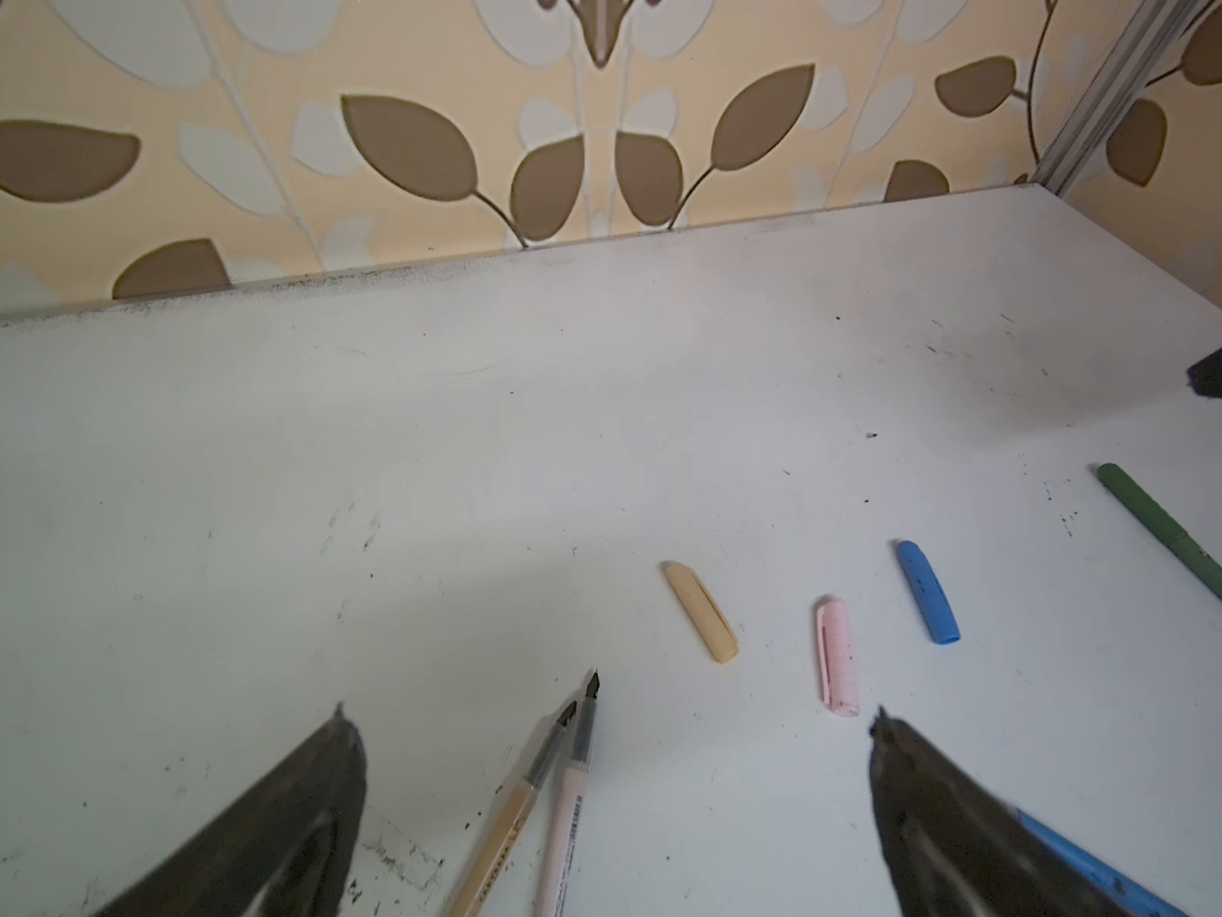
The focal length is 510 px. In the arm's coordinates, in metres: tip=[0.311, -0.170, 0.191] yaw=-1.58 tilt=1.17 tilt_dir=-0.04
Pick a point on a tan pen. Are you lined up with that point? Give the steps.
Tan pen: at (513, 818)
Spot straight below the gripper: (588, 855)
Error right in the image ≈ -0.035 m
Error up in the image ≈ 0.012 m
Image right, in the arm's axes = (cos(yaw), sin(yaw)) = (cos(-1.58), sin(-1.58)) = (-0.009, -1.000)
Image up, in the arm's axes = (-sin(yaw), cos(yaw)) = (1.000, -0.009)
Move = error right × image right + error up × image up = -0.035 × (-0.009, -1.000) + 0.012 × (1.000, -0.009) = (0.012, 0.035) m
New position = tip + move = (0.311, -0.170) + (0.012, 0.035) = (0.323, -0.135) m
Distance to move = √(0.012² + 0.035²) = 0.037 m
Lined up (within 0.02 m)? 0.037 ≥ 0.02, so no
